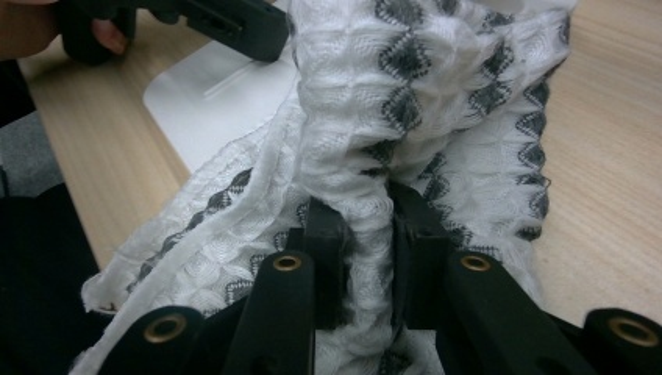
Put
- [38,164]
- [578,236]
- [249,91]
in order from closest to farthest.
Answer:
[578,236] → [249,91] → [38,164]

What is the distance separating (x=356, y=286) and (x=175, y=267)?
48 millimetres

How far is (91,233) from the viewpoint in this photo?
143 millimetres

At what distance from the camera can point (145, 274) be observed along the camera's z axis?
9.2 cm

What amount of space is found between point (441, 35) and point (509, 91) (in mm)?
31

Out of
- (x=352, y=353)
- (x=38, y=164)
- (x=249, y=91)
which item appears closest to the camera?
(x=352, y=353)

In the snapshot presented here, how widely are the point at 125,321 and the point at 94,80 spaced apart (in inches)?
6.82

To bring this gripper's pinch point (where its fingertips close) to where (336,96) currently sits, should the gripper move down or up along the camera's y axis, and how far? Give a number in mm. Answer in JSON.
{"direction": "up", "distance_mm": 25}

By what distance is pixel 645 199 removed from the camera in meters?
0.109

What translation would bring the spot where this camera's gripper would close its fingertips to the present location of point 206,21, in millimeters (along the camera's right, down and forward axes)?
(-57, -71, 19)

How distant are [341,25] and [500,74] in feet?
0.143

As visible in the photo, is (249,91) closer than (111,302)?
No

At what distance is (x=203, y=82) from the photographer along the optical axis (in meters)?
0.179

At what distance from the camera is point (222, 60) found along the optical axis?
186 millimetres

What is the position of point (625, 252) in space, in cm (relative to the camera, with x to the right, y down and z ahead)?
(8.9, 2.0, 10.2)

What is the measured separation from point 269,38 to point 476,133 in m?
0.094

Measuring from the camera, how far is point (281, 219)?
0.092 metres

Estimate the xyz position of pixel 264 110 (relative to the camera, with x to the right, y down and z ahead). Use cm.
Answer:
(-3.1, -3.6, 16.1)

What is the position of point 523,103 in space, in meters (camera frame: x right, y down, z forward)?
(0.051, -0.022, 0.089)

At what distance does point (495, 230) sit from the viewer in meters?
0.083

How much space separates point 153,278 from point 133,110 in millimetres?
126

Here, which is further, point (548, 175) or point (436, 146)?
point (548, 175)

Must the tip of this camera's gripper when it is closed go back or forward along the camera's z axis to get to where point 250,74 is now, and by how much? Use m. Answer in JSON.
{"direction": "forward", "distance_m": 0.063}

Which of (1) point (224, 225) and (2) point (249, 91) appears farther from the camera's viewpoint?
(2) point (249, 91)

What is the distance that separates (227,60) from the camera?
18.5cm

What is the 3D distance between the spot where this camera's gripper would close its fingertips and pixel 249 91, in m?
0.093

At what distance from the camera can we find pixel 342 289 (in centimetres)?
8.1
